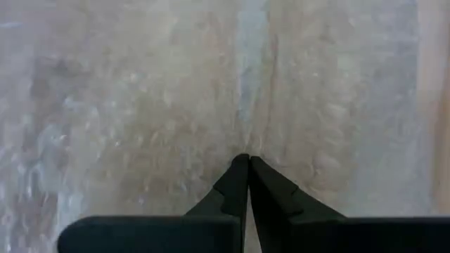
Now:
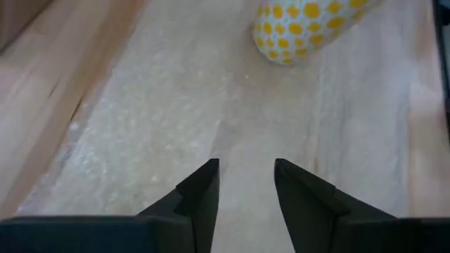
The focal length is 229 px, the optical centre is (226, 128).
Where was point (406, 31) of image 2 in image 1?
out of view
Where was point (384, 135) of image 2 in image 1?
[428, 14]
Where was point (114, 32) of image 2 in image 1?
out of view
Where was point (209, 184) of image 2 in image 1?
on the gripper
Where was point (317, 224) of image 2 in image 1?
on the gripper
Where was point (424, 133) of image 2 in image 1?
out of view
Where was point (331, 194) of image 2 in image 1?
on the gripper
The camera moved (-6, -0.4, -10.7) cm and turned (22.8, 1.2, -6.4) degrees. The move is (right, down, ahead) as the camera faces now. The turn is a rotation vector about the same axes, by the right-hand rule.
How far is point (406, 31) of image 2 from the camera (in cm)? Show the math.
Match in image 1: out of view, so can't triangulate
Depth by eye ≈ 32.3 cm
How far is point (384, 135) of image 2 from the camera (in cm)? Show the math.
Match in image 1: (428, 14)
Lens distortion: small
Corrected for the turn = (428, 14) rotated by (-22.8, -1.2, 6.4) degrees = (408, 134)
Parallax in x = 408 - 384 = 24 px
Pixels from centre = 408 - 226 = 182 px
Depth = (focal length * move right - pixels from centre * move ahead) / parallax = (229 * (-6) - 182 * (-10.7)) / 24 = (-1374 - (-1947.4)) / 24 = 573.4 / 24 = 23.9 cm
